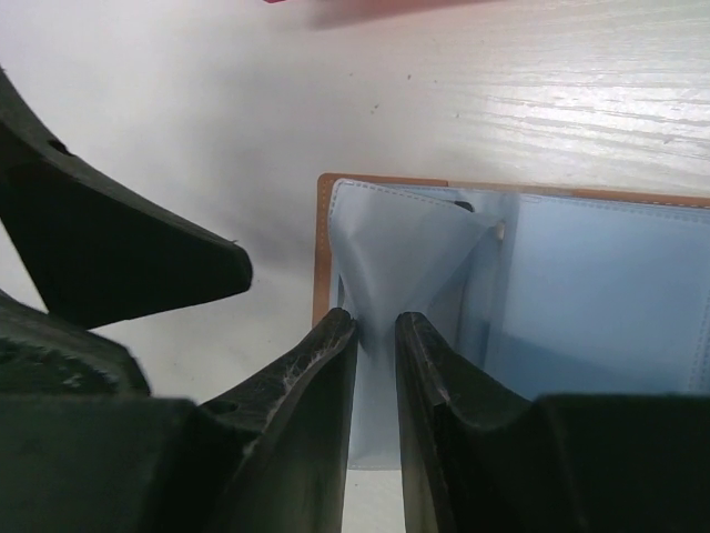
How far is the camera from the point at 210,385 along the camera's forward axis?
27.4cm

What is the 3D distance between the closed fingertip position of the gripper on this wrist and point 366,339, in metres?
0.006

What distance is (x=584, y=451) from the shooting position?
0.03 m

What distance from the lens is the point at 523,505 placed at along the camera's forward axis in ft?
0.12

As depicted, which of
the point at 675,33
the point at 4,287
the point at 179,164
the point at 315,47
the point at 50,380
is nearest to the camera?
the point at 50,380

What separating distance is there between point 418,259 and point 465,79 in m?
0.07

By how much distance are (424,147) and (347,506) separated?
0.527 ft

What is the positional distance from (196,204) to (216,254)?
0.12 meters

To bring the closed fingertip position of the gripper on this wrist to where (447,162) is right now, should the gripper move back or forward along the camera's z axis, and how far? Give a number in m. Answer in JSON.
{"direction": "forward", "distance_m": 0.021}

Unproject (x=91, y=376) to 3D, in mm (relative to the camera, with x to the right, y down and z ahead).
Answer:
(-48, 20, 90)

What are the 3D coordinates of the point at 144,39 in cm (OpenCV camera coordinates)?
(-12.3, -13.3, 28.6)

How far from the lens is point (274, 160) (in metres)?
0.23

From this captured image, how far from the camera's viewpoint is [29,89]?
15.50 inches

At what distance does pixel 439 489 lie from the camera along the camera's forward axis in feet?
0.20

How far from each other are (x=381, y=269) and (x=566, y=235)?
0.06 meters

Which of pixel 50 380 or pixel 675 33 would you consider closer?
pixel 50 380

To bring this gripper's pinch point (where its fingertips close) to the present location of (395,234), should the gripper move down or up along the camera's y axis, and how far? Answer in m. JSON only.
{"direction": "up", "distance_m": 0.027}

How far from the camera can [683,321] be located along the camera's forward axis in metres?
0.12

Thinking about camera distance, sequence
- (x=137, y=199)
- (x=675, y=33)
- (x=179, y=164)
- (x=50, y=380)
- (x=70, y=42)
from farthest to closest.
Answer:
1. (x=70, y=42)
2. (x=179, y=164)
3. (x=137, y=199)
4. (x=675, y=33)
5. (x=50, y=380)

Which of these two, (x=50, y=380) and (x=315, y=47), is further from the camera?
(x=315, y=47)

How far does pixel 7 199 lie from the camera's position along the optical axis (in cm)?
16.0

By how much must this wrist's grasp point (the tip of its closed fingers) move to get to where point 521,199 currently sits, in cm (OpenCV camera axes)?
(4.8, -3.9, 0.3)

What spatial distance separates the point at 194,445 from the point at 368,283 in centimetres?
11.1

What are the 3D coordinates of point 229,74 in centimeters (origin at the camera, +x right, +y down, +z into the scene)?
(-6.2, -9.5, 24.1)

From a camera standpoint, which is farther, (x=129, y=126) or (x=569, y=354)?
(x=129, y=126)

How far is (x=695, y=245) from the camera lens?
0.12 m

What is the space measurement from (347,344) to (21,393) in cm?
6.7
